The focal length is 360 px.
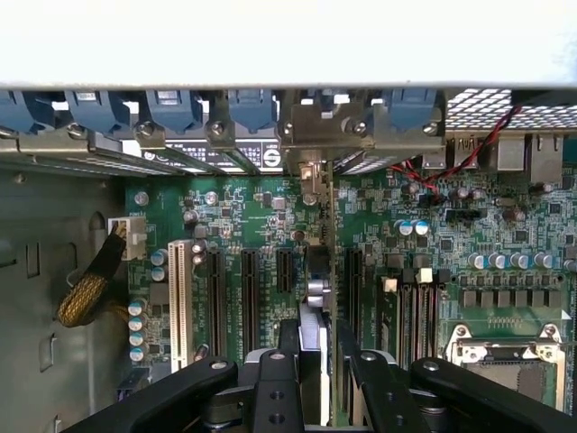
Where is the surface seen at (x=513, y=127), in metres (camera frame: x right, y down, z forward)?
(0.109, -0.045, 0.170)

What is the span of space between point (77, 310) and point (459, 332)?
207 millimetres

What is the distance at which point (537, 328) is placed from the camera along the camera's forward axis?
0.217 m

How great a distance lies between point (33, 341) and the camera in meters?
0.147

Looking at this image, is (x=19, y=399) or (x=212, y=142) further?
(x=19, y=399)

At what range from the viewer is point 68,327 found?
156 millimetres

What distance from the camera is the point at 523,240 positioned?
8.38 inches

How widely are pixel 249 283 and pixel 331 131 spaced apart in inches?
5.16

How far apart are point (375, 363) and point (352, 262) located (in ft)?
0.363

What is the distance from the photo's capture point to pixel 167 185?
0.693ft

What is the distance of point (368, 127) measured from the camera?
3.99 inches

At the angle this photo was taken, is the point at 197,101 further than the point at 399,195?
No

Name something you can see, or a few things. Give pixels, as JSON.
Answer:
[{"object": "gpu", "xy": [329, 236]}]

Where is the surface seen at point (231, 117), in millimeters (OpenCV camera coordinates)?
(-14, -26, 89)

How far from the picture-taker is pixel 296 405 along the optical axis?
78 millimetres

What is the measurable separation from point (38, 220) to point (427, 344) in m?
0.216

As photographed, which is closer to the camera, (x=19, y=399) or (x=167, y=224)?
(x=19, y=399)

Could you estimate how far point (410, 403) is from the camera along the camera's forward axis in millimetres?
78
